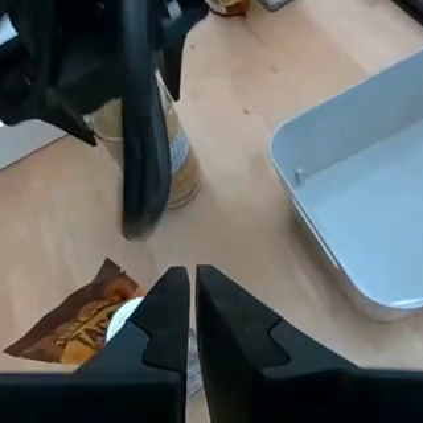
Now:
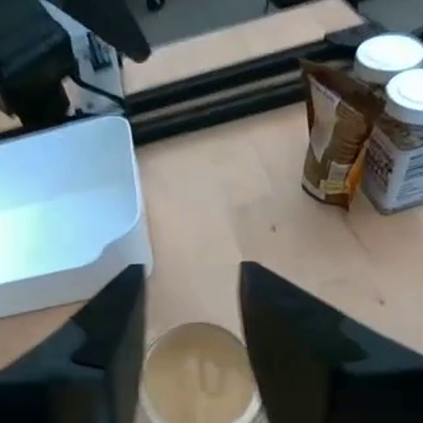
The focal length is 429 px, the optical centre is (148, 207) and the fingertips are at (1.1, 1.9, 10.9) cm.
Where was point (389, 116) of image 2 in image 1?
out of view
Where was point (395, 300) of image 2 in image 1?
[284, 68]
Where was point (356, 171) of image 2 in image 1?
out of view
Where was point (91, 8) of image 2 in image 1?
out of view
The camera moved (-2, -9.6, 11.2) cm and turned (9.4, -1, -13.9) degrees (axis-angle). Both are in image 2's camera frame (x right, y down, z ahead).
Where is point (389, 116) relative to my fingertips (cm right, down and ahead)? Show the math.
In image 1: out of view, so can't triangulate
Depth by eye ≈ 28.6 cm
Right of the camera = (x − centre x) × depth / focal length = (389 − 148) × 28.6 / 429 = 16.1 cm
Down from the camera = (y − centre y) × depth / focal length = (116 − 207) × 28.6 / 429 = -6.1 cm
From the fingertips = (right, down, depth) − fingertips = (16.1, -6.1, 28.6) − (1.1, 1.9, 10.9) = (15.0, -8.0, 17.7) cm
Between the fingers? no
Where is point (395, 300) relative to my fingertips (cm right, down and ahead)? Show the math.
In image 1: (284, 68)
Lens distortion: small
Without the rotation = (284, 68) rotated by (-9.4, 1, 13.9) degrees = (308, 177)
Shift in y = 177 − 300 = -123 px
Pixels from centre = 177 − 207 = -30 px
Depth = (focal length × move down − pixels from centre × move ahead) / shift = (429 × (-9.6) − (-30) × 11.2) / (-123) = (-4118.4 − (-336)) / (-123) = -3782.4 / (-123) = 30.8 cm
Right of the camera ≈ 18.0 cm
Down from the camera ≈ 6.7 cm
From the fingertips = (right, down, depth) − fingertips = (18.0, 6.7, 30.8) − (1.1, 1.9, 10.9) = (16.9, 4.8, 19.9) cm
Between the fingers? no
